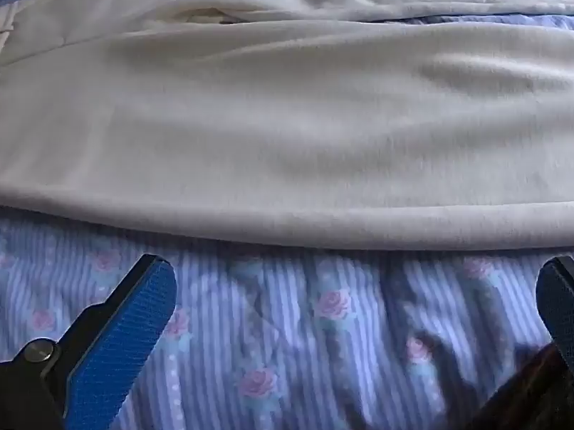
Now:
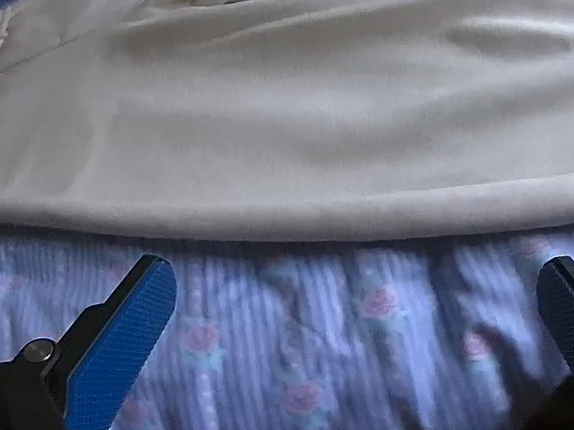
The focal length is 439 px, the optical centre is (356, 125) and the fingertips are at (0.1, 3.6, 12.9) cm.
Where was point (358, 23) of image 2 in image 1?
[339, 52]
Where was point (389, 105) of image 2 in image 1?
[359, 130]
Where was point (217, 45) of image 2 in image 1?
[210, 61]
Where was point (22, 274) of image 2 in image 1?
[13, 254]
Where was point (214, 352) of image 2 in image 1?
[182, 336]
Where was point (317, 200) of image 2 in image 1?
[288, 210]
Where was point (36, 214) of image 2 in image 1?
[31, 200]
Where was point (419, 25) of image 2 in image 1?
[395, 58]
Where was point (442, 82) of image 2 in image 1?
[408, 113]
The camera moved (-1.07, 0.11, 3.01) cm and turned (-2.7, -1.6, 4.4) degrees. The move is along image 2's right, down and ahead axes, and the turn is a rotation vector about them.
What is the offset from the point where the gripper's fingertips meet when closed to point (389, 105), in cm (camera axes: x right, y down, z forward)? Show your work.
Match in image 1: (359, 130)
Lens distortion: small
Without the rotation = (359, 130) rotated by (2.7, 1.6, -4.4) degrees = (371, 109)
Parallax in x = 371 - 389 = -18 px
Pixels from centre = 371 - 356 = 15 px
Depth = (focal length * move right - pixels from centre * move ahead) / parallax = (439 * (-1.07) - 15 * 3.01) / (-18) = (-469.73 - 45.15) / (-18) = -514.88 / (-18) = 28.6 cm
Right of the camera = (x - centre x) * depth / focal length = (389 - 356) * 28.6 / 439 = 2.1 cm
Down from the camera = (y - centre y) * depth / focal length = (105 - 125) * 28.6 / 439 = -1.3 cm
From the fingertips = (right, down, depth) - fingertips = (2.1, -1.3, 28.6) - (0.1, 3.6, 12.9) = (2.0, -4.9, 15.7) cm
Between the fingers? no
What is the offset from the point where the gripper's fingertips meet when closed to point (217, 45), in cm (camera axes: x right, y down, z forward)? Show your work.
Match in image 1: (210, 61)
Lens distortion: small
Without the rotation = (210, 61) rotated by (2.7, 1.6, -4.4) degrees = (217, 51)
Parallax in y = 51 - 45 = 6 px, too small to triangulate
Depth ≈ 32.1 cm
Right of the camera ≈ -10.6 cm
Down from the camera ≈ -6.1 cm
From the fingertips = (right, down, depth) - fingertips = (-10.6, -6.1, 32.1) - (0.1, 3.6, 12.9) = (-10.7, -9.7, 19.2) cm
Between the fingers? no
